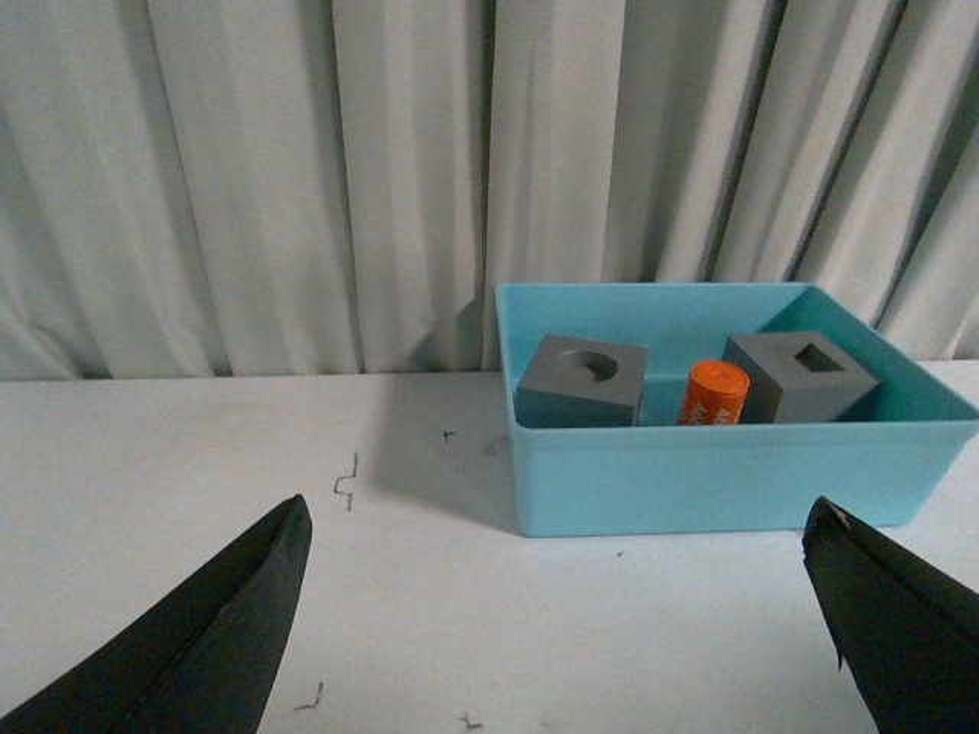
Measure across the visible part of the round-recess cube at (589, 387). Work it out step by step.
Physical size ≈ 9.0 cm
Edge pixels: (521, 379), (641, 394)
Size in pixels = √((641 − 521)² + (394 − 379)²) = 121 px
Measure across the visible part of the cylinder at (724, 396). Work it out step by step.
Physical size ≈ 4.2 cm
Edge pixels: (687, 389), (745, 401)
Size in pixels = √((745 − 687)² + (401 − 389)²) = 59 px
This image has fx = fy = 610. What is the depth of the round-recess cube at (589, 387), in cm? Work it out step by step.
Depth = focal length × physical size ÷ size in pixels = 610 × 9.0 ÷ 121 = 45.4 cm
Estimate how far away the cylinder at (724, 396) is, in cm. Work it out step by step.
Depth = focal length × physical size ÷ size in pixels = 610 × 4.2 ÷ 59 = 43.4 cm
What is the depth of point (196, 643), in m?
0.068
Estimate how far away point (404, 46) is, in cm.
45.9
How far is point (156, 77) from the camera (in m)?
0.470
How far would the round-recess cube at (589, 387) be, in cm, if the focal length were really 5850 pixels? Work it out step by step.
Depth = focal length × physical size ÷ size in pixels = 5850 × 9.0 ÷ 121 = 435.1 cm
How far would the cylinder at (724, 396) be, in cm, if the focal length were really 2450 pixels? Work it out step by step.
Depth = focal length × physical size ÷ size in pixels = 2450 × 4.2 ÷ 59 = 174.4 cm
